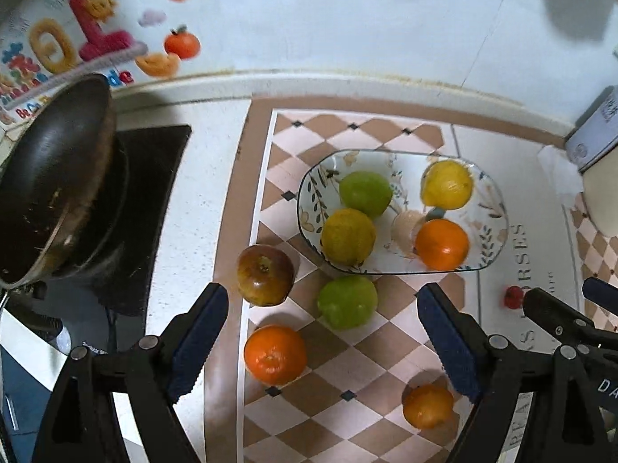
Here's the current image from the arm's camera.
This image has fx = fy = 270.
Query: Would nudging the brown apple rightward in the camera's view give it more room from the yellow lemon?
Result: No
Query: Which way, rightward or leftward in the camera's view, must the brown apple be slid to knock into the green fruit seen at (365, 193)?
Result: Rightward
Query: If the image were displayed upside down on a monitor, which of the small orange seen at (428, 405) or the brown apple would a viewer see further up the screen?
Result: The small orange
Query: After swapping the yellow-green fruit seen at (349, 237) with the yellow lemon, is the yellow lemon on the right or left side of the yellow-green fruit seen at (349, 237), as seen by the camera?
Result: Left
